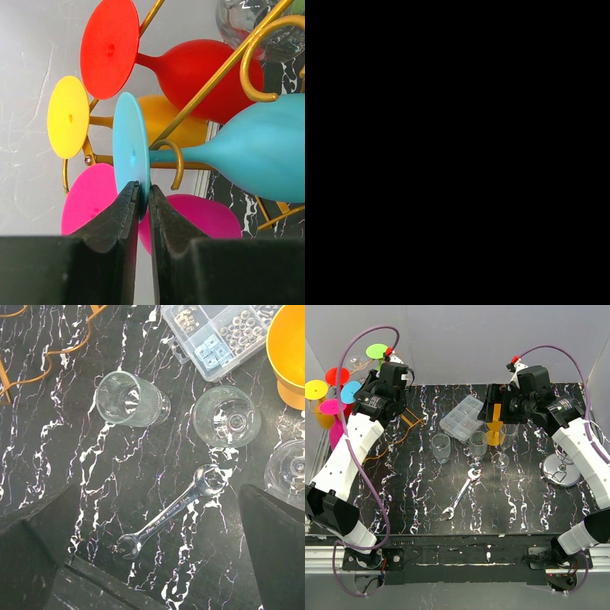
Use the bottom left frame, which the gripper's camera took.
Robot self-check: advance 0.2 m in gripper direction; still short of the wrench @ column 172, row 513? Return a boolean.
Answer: False
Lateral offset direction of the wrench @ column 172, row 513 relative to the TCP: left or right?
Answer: Right
